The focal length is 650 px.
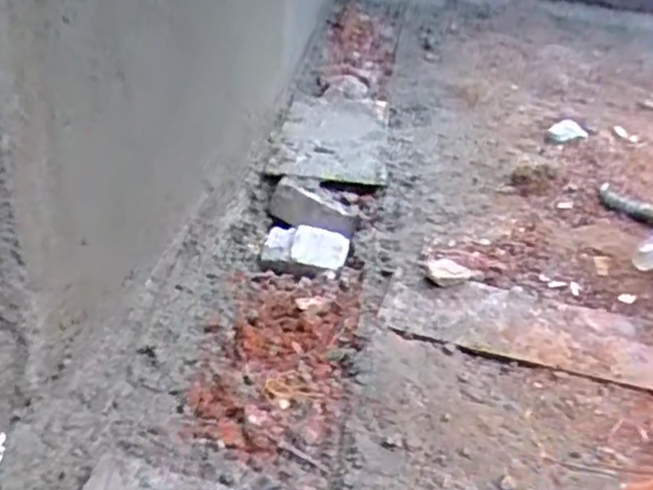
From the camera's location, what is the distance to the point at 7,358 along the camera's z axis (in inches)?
21.56

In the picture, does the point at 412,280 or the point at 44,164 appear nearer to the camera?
the point at 44,164

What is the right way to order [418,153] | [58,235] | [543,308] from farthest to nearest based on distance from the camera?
1. [418,153]
2. [543,308]
3. [58,235]

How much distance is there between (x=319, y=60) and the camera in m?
2.15

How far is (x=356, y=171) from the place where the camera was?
4.839 feet

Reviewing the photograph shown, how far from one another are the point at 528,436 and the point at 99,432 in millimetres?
499

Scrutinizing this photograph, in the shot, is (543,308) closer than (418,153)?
Yes

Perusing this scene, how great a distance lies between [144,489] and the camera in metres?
0.62

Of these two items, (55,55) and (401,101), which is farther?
(401,101)

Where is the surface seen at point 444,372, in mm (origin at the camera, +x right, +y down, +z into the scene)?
(162, 175, 892)

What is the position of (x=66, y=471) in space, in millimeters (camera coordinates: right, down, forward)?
(-247, 216, 621)

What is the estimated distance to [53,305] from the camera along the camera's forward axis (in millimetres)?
605

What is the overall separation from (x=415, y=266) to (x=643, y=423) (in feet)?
1.43

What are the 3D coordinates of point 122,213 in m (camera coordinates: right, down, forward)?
(-0.230, -0.036, 0.736)

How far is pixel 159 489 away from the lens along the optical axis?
0.62m

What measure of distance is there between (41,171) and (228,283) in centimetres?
56.3

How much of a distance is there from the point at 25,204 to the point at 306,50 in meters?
1.76

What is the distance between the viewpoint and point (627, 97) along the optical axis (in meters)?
1.87

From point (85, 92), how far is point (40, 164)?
0.09m

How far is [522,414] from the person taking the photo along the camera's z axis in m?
0.83

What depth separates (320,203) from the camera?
1.38m

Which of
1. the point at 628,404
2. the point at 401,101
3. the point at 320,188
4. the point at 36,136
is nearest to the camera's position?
the point at 36,136

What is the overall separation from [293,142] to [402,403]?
2.896ft
